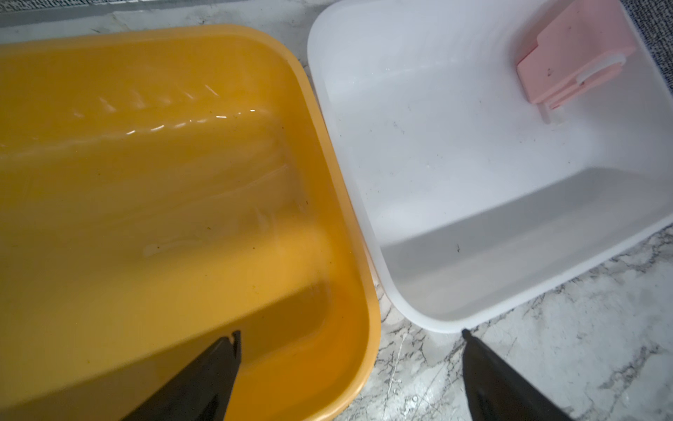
Q: From the wrist camera, does the pink sharpener show up left or right of the gripper?
A: right
Q: Looking down the gripper's axis, how far ahead of the tips is the pink sharpener in cm? A rough figure will do.
A: about 20 cm
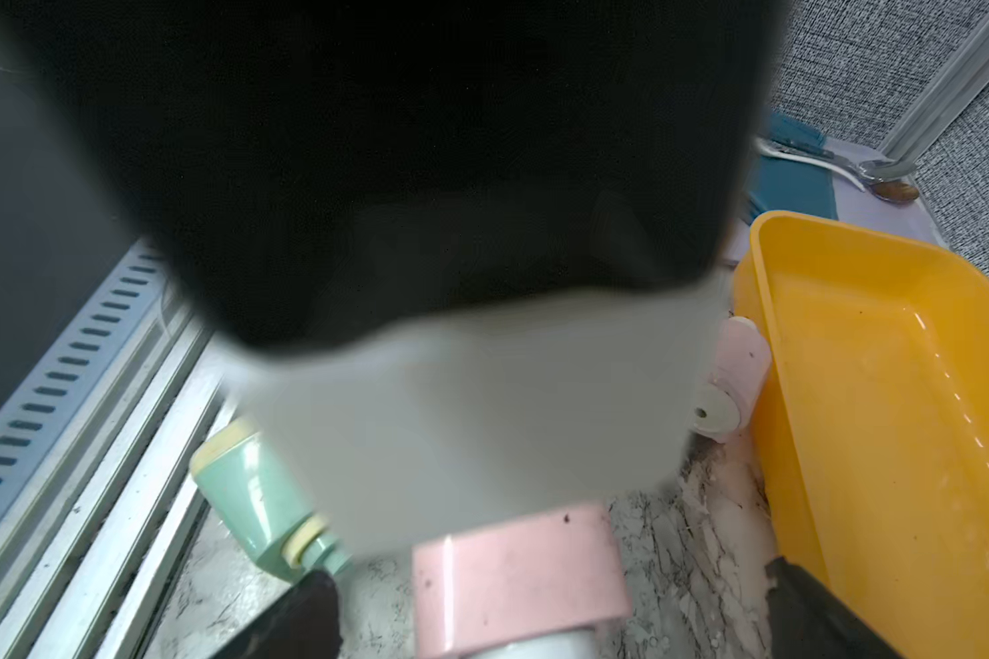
Q: From the wrist camera, does the yellow bin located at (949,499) show up left or right of the gripper?
A: right
Q: Looking down the gripper's axis, how far ahead of the tips is the yellow bin in cm? A rough figure will do.
A: about 22 cm
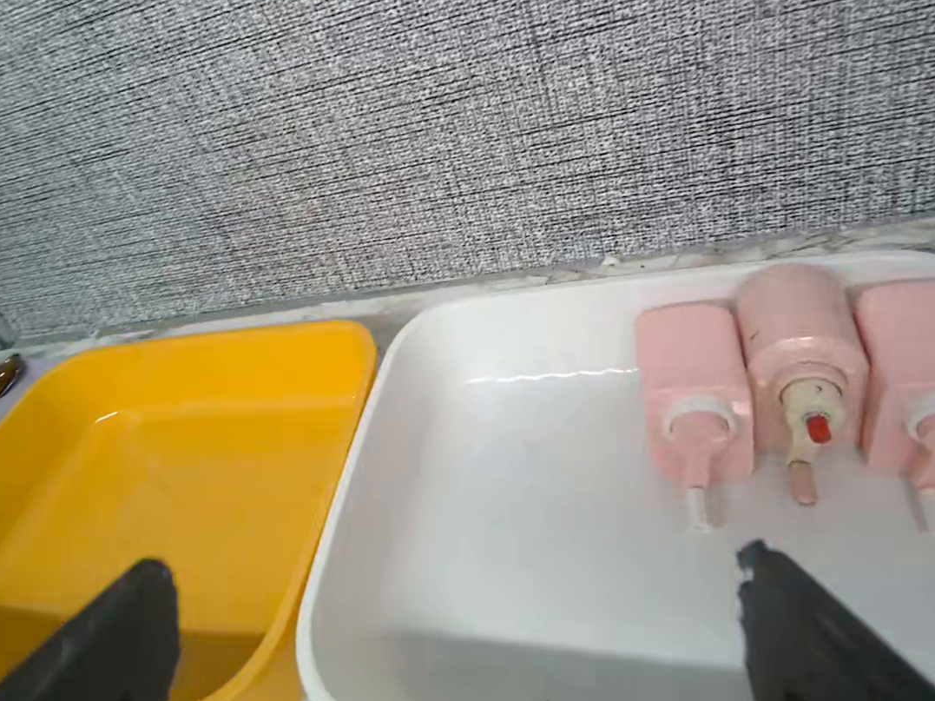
Q: From the wrist camera, does the pink sharpener located at (700,422) show up left or right of the gripper?
A: right
Q: Looking down the gripper's axis, how far ahead of the tips is the pink sharpener located at (700,422) in cm? A rough figure will do.
A: about 17 cm
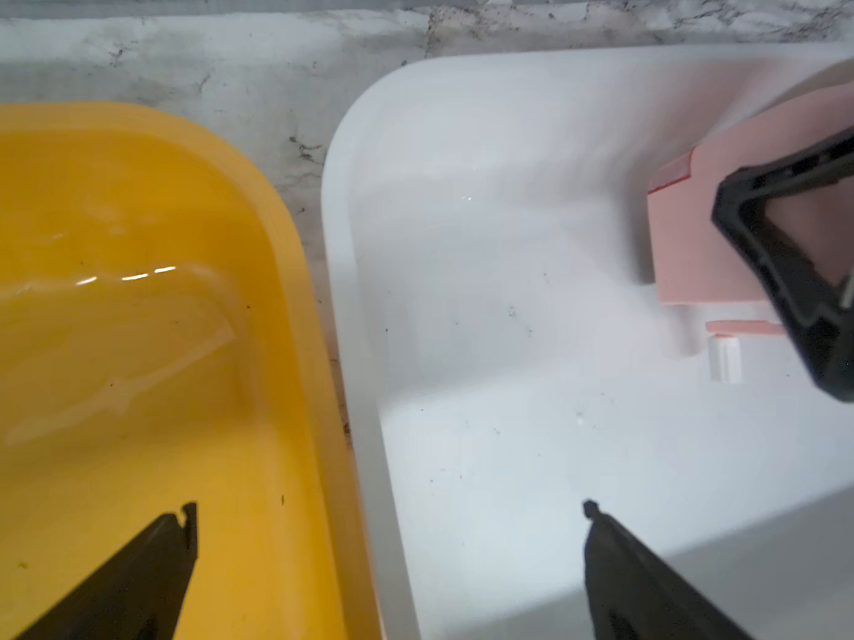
Q: From the wrist camera, does the yellow bin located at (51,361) show up left or right of the gripper?
A: left
Q: Looking down the gripper's axis, how far ahead of the tips is the yellow bin in cm? A rough figure will do.
A: about 6 cm
